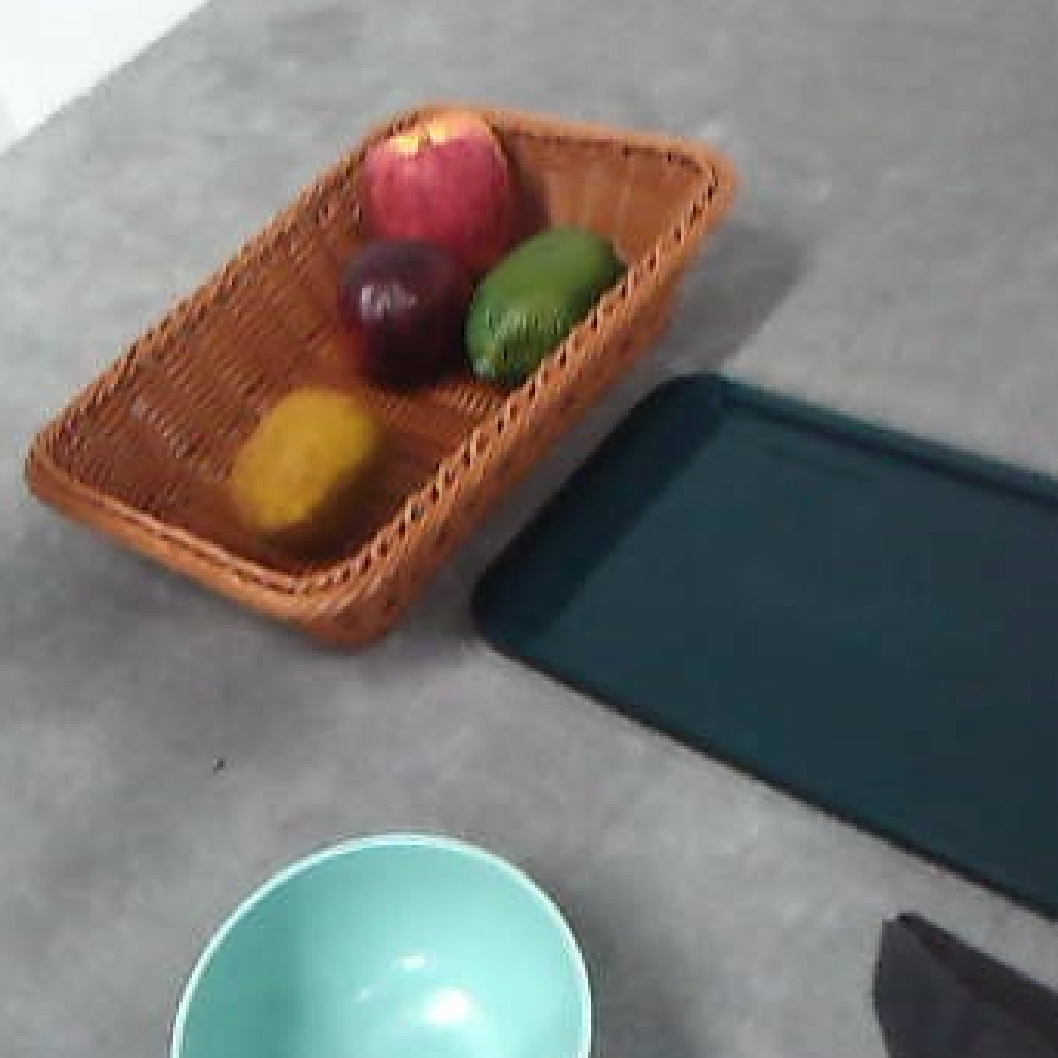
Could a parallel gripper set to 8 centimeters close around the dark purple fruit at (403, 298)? Yep.
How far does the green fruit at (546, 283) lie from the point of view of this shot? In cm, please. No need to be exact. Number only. 57
